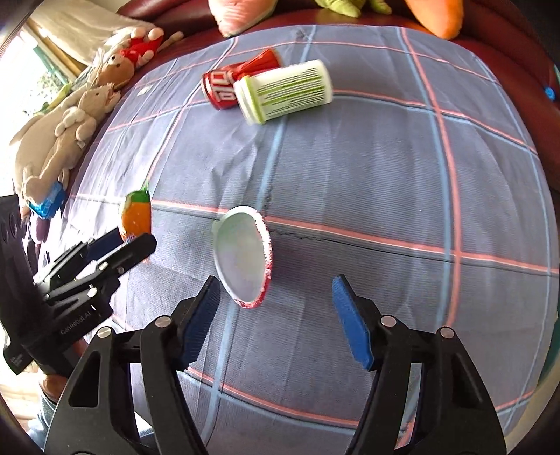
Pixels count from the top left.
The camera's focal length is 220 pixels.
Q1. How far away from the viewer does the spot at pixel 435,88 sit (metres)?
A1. ~0.173 m

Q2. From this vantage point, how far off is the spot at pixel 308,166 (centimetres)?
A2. ~18.3 cm

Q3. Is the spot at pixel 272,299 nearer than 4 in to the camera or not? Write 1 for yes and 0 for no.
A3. 0

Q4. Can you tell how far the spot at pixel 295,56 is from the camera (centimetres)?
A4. ~25.0 cm

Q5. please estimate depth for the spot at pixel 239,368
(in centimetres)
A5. ~14.5 cm

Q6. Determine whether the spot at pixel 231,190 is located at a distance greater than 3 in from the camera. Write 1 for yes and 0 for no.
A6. 1

